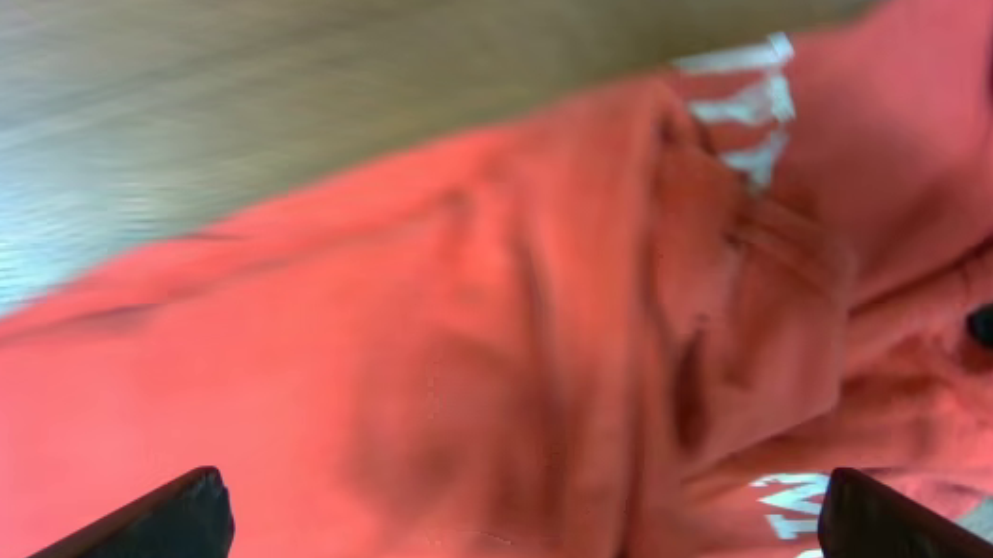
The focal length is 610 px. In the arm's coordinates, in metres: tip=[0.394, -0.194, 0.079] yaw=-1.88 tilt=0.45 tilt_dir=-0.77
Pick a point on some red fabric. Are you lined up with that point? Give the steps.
Red fabric: at (526, 359)
Spot straight below the gripper: (464, 380)
Gap right in the image ≈ 0.018 m
Gap up in the image ≈ 0.007 m
Image right, in the arm's axes = (cos(yaw), sin(yaw)) = (cos(-1.88), sin(-1.88)) = (-0.304, -0.953)
Image up, in the arm's axes = (-sin(yaw), cos(yaw)) = (0.953, -0.304)
Move = gap right × image right + gap up × image up = 0.018 × (-0.304, -0.953) + 0.007 × (0.953, -0.304) = (0.001, -0.019) m
Goal = tip + move = (0.394, -0.194) + (0.001, -0.019) = (0.395, -0.213) m
Length of the move = √(0.001² + (-0.019)²) = 0.019 m
Lined up (within 0.02 m)? 0.019 < 0.02, so yes
